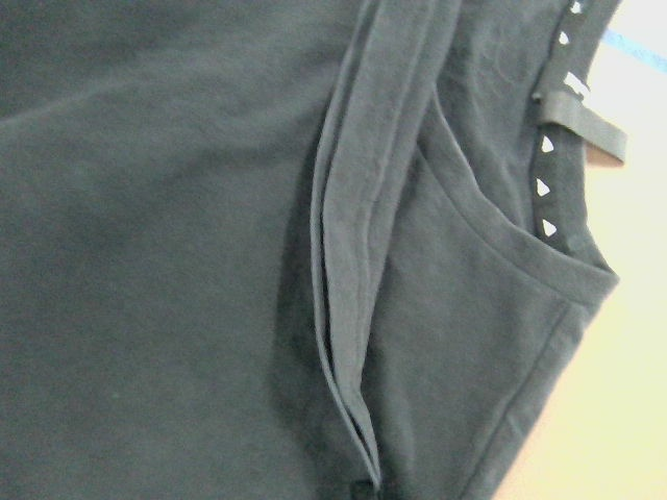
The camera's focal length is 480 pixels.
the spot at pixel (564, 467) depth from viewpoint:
203 millimeters.
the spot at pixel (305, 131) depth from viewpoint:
195 millimeters.
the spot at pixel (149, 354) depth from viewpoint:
172 millimeters.
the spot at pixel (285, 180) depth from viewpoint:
191 millimeters.
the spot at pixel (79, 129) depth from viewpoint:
175 millimeters.
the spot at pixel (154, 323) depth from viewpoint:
173 millimeters.
